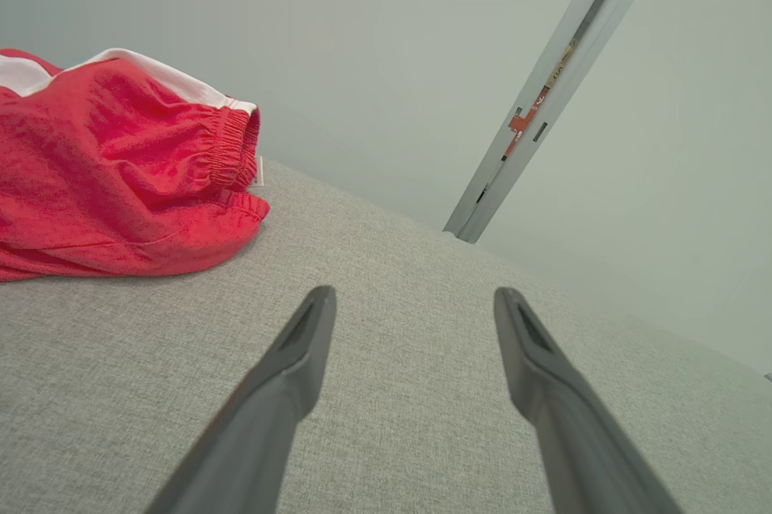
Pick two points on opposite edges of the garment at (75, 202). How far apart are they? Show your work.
Real size ≈ 11.1 cm
Endpoints: (70, 67), (79, 276)
Size in pixels = √((79 - 70)² + (276 - 67)²) = 209 px
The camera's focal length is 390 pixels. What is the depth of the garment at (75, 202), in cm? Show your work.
Depth = focal length × real size / size in pixels = 390 × 11.1 / 209 = 20.7 cm
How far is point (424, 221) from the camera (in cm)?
77.8
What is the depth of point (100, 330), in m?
0.20
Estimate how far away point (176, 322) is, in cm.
21.8
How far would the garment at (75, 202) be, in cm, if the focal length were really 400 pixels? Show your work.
Depth = focal length × real size / size in pixels = 400 × 11.1 / 209 = 21.2 cm
